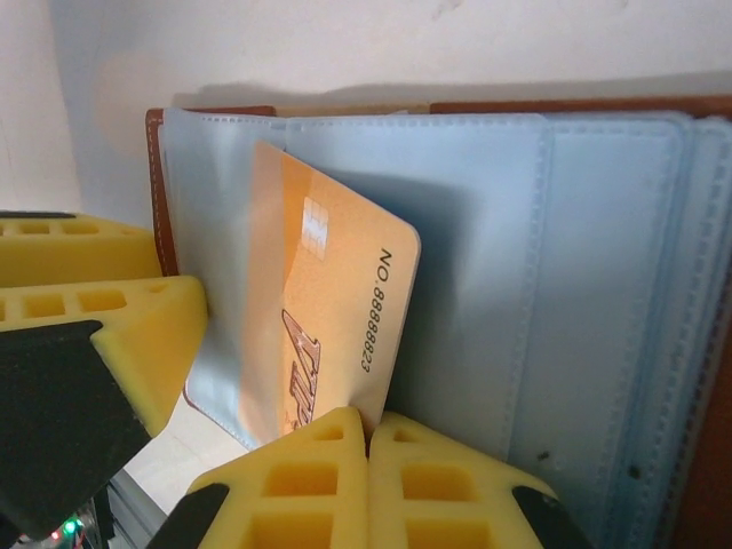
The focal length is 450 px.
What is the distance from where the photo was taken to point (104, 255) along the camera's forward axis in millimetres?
141

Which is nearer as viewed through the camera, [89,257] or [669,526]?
[669,526]

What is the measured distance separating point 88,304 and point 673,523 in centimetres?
12.4

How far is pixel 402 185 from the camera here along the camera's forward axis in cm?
7.8

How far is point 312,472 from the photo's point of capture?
0.234ft

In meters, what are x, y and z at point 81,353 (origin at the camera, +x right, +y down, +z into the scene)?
(-0.060, 0.017, 0.095)

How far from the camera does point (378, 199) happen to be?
0.08 meters

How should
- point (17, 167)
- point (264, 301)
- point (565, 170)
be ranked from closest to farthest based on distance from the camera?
point (565, 170), point (264, 301), point (17, 167)

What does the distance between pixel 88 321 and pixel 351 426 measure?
6.3 cm

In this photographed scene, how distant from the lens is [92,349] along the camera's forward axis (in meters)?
0.10

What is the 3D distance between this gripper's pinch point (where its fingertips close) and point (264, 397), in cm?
3.7

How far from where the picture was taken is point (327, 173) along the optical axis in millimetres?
88

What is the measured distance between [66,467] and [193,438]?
0.09 metres

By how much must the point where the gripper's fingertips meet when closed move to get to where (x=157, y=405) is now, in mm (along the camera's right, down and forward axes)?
(-53, -1, 18)

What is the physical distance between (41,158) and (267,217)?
251 mm

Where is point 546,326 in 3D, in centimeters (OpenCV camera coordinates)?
(2.7, 0.8, 6.7)

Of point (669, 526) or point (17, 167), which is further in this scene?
point (17, 167)

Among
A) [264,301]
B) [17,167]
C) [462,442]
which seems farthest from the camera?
[17,167]

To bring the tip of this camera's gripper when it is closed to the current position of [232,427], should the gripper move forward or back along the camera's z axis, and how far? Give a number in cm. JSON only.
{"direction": "forward", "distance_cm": 4.5}

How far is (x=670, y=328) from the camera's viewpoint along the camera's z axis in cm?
5.7

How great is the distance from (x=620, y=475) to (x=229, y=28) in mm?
129

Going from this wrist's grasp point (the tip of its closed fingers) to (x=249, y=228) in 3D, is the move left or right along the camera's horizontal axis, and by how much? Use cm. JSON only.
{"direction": "left", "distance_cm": 2.8}

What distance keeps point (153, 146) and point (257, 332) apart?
0.213ft

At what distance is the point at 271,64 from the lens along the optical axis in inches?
4.22

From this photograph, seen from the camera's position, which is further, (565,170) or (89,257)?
(89,257)

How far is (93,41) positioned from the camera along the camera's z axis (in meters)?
0.18

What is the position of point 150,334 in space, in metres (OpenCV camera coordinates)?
(-0.052, 0.015, 0.108)
